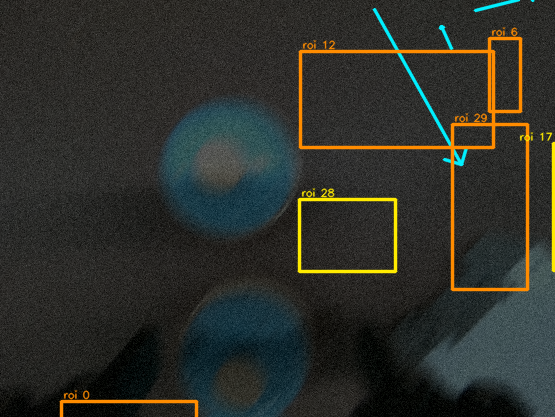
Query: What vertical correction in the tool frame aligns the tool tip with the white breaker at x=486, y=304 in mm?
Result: A correction of 22mm up.
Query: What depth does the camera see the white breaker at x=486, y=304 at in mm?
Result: I'd estimate 140mm.
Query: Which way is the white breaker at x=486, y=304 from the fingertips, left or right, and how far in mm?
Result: Roughly 98mm right for the white breaker at x=486, y=304.
